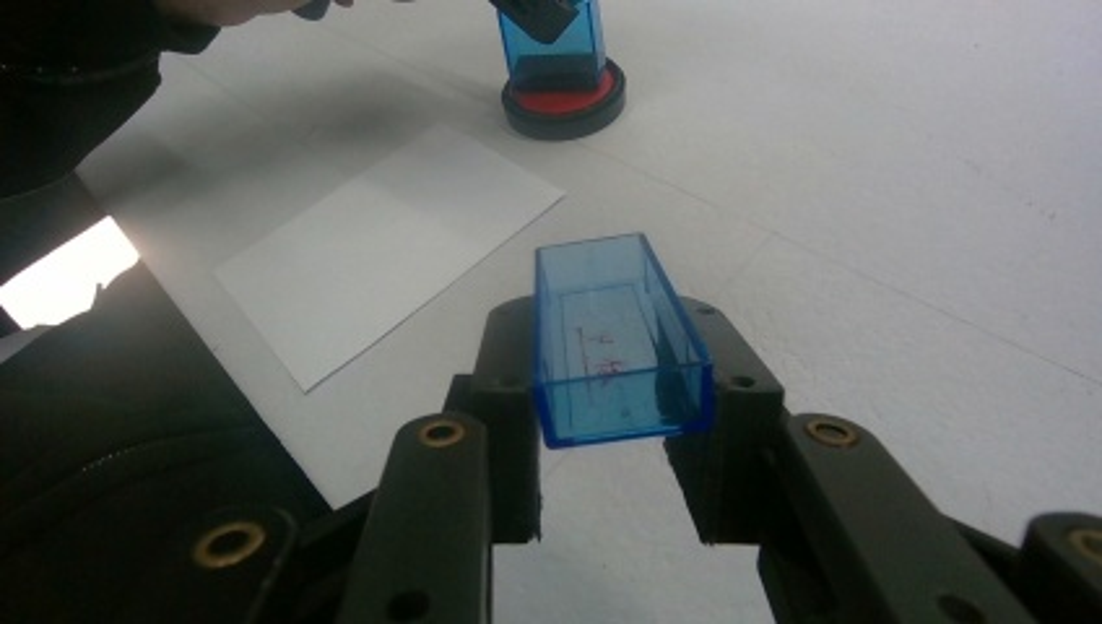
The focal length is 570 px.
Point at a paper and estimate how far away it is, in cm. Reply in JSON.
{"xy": [357, 263], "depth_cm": 26.9}
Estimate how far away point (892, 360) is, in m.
0.200
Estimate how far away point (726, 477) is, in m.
0.076
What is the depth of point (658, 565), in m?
0.172
